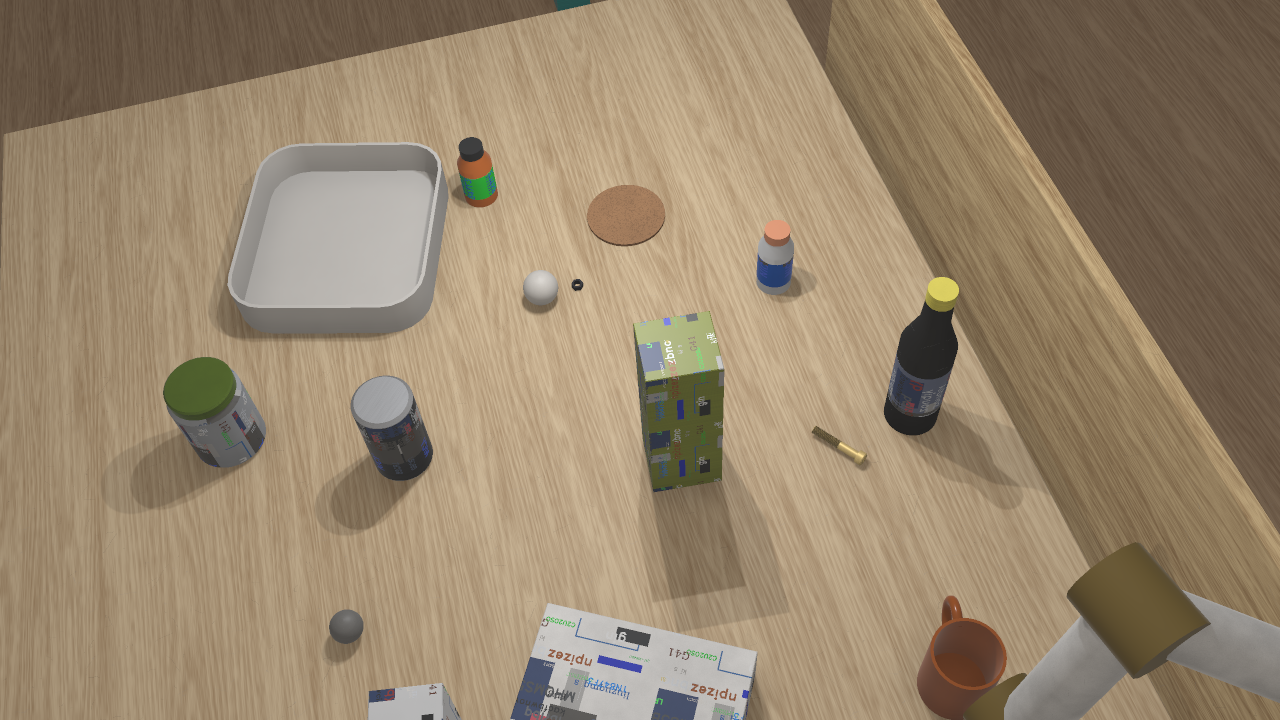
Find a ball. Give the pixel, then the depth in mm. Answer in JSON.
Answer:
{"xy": [346, 626], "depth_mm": 1234}

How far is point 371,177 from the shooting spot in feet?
5.314

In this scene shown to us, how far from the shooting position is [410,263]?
153.4 cm

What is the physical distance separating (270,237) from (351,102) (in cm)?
25.5

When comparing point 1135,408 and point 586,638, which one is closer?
point 586,638

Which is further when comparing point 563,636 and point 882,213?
point 882,213

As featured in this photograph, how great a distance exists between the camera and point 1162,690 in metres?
1.437

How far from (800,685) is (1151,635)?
42.6cm

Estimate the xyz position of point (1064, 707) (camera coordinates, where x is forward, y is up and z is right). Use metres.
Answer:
(0.970, -0.277, 0.338)

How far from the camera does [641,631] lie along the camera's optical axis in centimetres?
118.3

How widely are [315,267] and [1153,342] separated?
990mm

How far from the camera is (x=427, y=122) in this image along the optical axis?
5.502ft

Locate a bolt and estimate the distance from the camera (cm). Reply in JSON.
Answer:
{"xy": [841, 445], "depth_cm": 135.0}

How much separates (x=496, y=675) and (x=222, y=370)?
1.450 ft

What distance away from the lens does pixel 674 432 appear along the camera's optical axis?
48.89 inches

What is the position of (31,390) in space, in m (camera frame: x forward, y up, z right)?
(1.455, -0.036, -0.726)

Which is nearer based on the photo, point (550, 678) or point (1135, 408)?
point (550, 678)

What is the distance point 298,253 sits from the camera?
1552 millimetres

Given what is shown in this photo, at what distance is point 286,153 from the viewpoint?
1595mm
